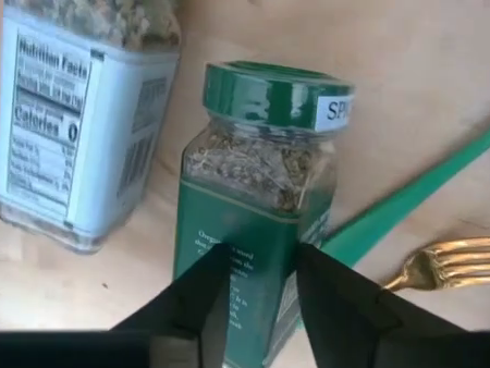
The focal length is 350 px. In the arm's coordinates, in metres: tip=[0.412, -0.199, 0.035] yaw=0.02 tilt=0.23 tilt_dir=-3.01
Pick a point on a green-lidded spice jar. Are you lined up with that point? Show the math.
Green-lidded spice jar: pixel (257, 208)
Spot straight below the gripper: (265, 260)
Gap right in the picture ≈ -0.002 m
Gap up in the picture ≈ 0.021 m
Picture right, in the arm's axes = (cos(yaw), sin(yaw)) = (cos(0.02), sin(0.02)) = (1.000, 0.020)
Picture up, in the arm's axes = (-sin(yaw), cos(yaw)) = (-0.020, 1.000)
Move = gap right · picture right + gap up · picture up = -0.002 · (1.000, 0.020) + 0.021 · (-0.020, 1.000) = (-0.002, 0.021) m
Goal = tip + move = (0.412, -0.199) + (-0.002, 0.021) = (0.410, -0.178) m
Distance to move = √((-0.002)² + 0.021²) = 0.021 m
Lined up (within 0.02 m)? 0.021 ≥ 0.02, so no
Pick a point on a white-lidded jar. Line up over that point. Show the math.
White-lidded jar: pixel (83, 120)
Spot straight below the gripper: (265, 260)
Gap right in the picture ≈ -0.053 m
Gap up in the picture ≈ 0.042 m
Picture right, in the arm's axes = (cos(yaw), sin(yaw)) = (cos(0.02), sin(0.02)) = (1.000, 0.020)
Picture up, in the arm's axes = (-sin(yaw), cos(yaw)) = (-0.020, 1.000)
Move = gap right · picture right + gap up · picture up = -0.053 · (1.000, 0.020) + 0.042 · (-0.020, 1.000) = (-0.054, 0.041) m
Goal = tip + move = (0.412, -0.199) + (-0.054, 0.041) = (0.358, -0.158) m
Distance to move = √((-0.054)² + 0.041²) = 0.068 m
Lined up to begin with (within 0.02 m)? 0.068 ≥ 0.02, so no
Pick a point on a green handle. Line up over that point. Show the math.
Green handle: pixel (426, 185)
Spot straight below the gripper: (265, 260)
Gap right in the picture ≈ 0.054 m
Gap up in the picture ≈ 0.014 m
Picture right, in the arm's axes = (cos(yaw), sin(yaw)) = (cos(0.02), sin(0.02)) = (1.000, 0.020)
Picture up, in the arm's axes = (-sin(yaw), cos(yaw)) = (-0.020, 1.000)
Move = gap right · picture right + gap up · picture up = 0.054 · (1.000, 0.020) + 0.014 · (-0.020, 1.000) = (0.054, 0.015) m
Goal = tip + move = (0.412, -0.199) + (0.054, 0.015) = (0.466, -0.184) m
Distance to move = √(0.054² + 0.015²) = 0.056 m
Lined up to begin with (within 0.02 m)? 0.056 ≥ 0.02, so no
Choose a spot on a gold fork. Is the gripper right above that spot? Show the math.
Gold fork: pixel (480, 265)
Spot straight below the gripper: (265, 260)
Gap right in the picture ≈ 0.078 m
Gap up in the picture ≈ -0.015 m
Picture right, in the arm's axes = (cos(yaw), sin(yaw)) = (cos(0.02), sin(0.02)) = (1.000, 0.020)
Picture up, in the arm's axes = (-sin(yaw), cos(yaw)) = (-0.020, 1.000)
Move = gap right · picture right + gap up · picture up = 0.078 · (1.000, 0.020) + (-0.015) · (-0.020, 1.000) = (0.078, -0.013) m
Goal = tip + move = (0.412, -0.199) + (0.078, -0.013) = (0.490, -0.212) m
Distance to move = √(0.078² + (-0.013)²) = 0.079 m
Lined up (within 0.02 m)? 0.079 ≥ 0.02, so no
